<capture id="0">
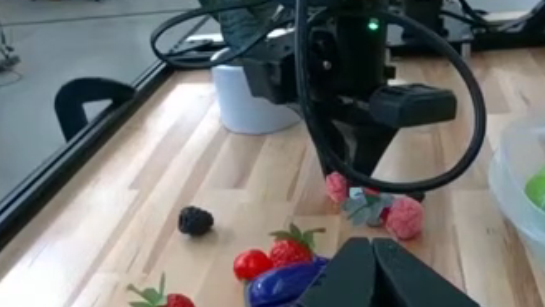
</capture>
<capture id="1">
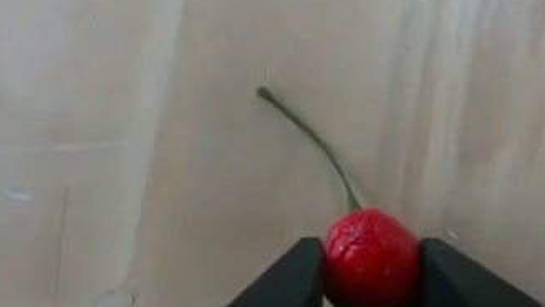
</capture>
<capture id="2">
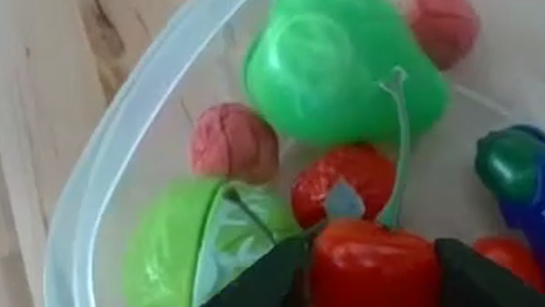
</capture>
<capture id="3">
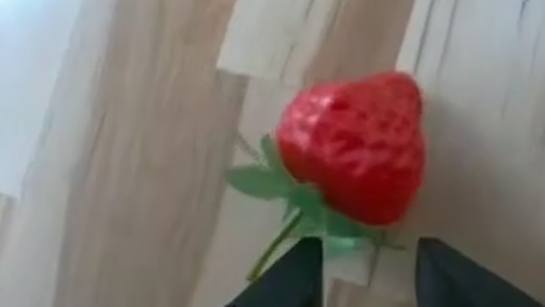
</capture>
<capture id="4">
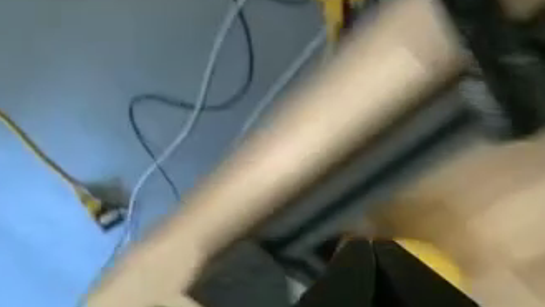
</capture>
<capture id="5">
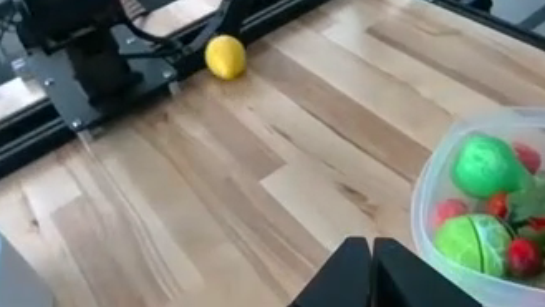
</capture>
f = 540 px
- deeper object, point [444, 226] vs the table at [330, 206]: The table at [330, 206].
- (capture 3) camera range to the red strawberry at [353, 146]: 9.4 centimetres.
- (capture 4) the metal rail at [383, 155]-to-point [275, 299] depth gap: 5.9 centimetres.
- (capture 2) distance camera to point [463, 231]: 15.0 centimetres.
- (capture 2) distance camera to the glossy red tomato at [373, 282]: 9.1 centimetres.
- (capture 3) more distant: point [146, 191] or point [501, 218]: Point [146, 191].
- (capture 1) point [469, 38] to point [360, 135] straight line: 2.5 centimetres.
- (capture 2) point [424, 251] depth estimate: 9.5 centimetres.
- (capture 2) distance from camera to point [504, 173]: 13.0 centimetres.
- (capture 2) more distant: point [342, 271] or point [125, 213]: Point [125, 213].
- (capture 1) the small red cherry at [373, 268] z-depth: 8.8 centimetres.
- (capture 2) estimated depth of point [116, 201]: 17.0 centimetres.
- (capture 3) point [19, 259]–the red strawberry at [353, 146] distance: 9.2 centimetres.
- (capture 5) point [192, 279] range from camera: 43.8 centimetres.
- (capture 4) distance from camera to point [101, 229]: 142.2 centimetres.
